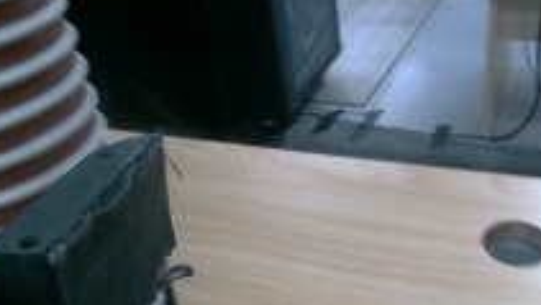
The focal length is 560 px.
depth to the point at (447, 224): 41.9 cm.
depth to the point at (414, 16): 275.7 cm.
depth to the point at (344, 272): 39.7 cm.
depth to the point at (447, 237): 40.8 cm.
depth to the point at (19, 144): 21.6 cm.
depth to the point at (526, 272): 36.4 cm.
